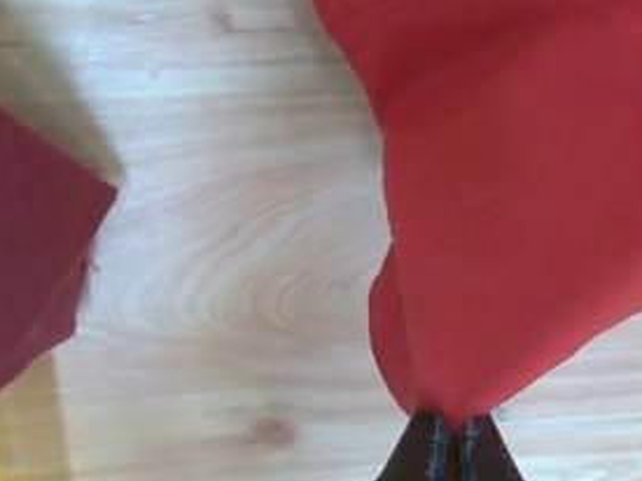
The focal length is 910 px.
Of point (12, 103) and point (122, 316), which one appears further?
point (122, 316)

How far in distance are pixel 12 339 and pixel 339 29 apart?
0.120 metres

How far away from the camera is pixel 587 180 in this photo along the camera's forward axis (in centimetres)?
22.0

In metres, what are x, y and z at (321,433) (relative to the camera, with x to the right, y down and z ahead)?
(0.000, 0.070, 0.331)

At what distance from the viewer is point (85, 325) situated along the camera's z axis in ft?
1.022

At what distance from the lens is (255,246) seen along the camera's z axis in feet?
1.016

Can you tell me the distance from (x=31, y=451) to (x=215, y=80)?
5.55 inches

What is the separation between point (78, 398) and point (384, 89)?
150mm

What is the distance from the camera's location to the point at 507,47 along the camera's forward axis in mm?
248

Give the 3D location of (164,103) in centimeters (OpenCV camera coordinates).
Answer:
(-4.7, -4.2, 29.4)

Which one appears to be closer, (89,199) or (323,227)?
(89,199)

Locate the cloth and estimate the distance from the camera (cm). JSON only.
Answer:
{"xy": [631, 131], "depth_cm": 23.9}

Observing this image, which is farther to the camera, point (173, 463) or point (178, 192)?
point (173, 463)

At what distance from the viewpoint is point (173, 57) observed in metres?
0.291

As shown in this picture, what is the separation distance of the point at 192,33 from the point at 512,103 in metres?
0.106

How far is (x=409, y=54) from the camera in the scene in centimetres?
25.9

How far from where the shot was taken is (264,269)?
0.312 meters

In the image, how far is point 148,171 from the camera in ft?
0.982
